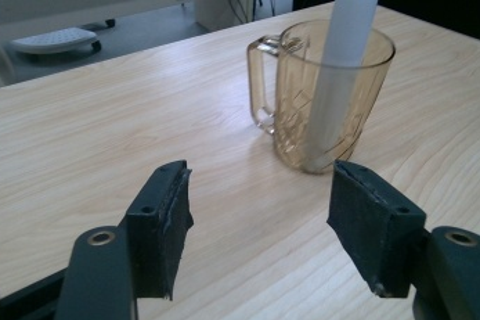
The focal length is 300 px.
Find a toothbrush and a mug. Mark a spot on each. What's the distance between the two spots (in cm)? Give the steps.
Toothbrush: pixel (342, 63), depth ≈ 18.8 cm
Mug: pixel (322, 97), depth ≈ 19.9 cm
Offset across the image ≈ 2.1 cm
Depth offset = 19.9 - 18.8 = 1.1 cm
Total distance = sqrt(offset across the image^2 + depth offset^2) = sqrt(2.1^2 + 1.1^2) = 2.4 cm
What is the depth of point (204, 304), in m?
0.184
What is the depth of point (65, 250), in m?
0.211
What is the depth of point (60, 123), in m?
0.308
